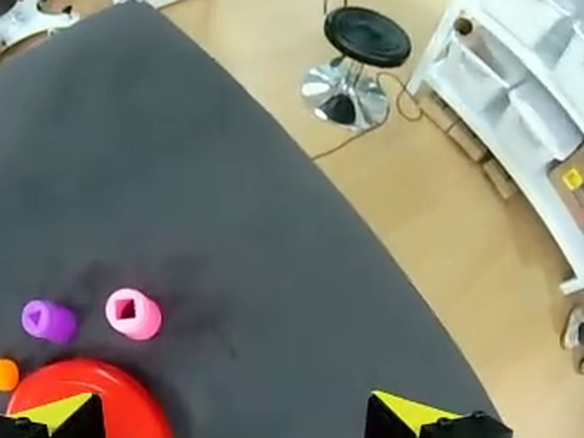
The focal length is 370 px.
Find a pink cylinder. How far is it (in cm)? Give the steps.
Pixel: (132, 312)
Edge pixels: (122, 334), (144, 294)
Size in the image = √((144 - 122)² + (334 - 294)²) = 46 px
True size ≈ 3.7 cm
Distance = focal length × true size / size in the image = 370 × 3.7 / 46 = 29.8 cm
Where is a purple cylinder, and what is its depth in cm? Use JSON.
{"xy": [47, 321], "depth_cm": 27.5}
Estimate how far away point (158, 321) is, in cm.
31.9
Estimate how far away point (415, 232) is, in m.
1.159
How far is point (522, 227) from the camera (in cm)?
117.5
